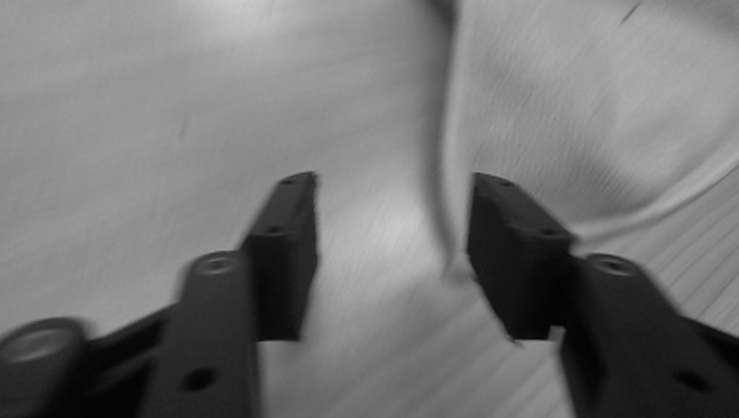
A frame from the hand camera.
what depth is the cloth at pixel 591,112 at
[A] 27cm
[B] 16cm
B
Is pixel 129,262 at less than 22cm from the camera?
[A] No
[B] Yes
B
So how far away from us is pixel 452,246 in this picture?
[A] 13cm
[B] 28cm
A
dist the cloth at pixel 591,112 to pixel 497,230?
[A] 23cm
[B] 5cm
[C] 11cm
C
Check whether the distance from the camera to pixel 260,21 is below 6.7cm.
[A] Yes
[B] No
B
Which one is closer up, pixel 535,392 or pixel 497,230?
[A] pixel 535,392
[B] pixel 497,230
B
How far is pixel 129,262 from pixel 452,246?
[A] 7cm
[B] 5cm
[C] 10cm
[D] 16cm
C
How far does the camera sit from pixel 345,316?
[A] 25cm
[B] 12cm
B
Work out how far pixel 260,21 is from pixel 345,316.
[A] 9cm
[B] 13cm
B
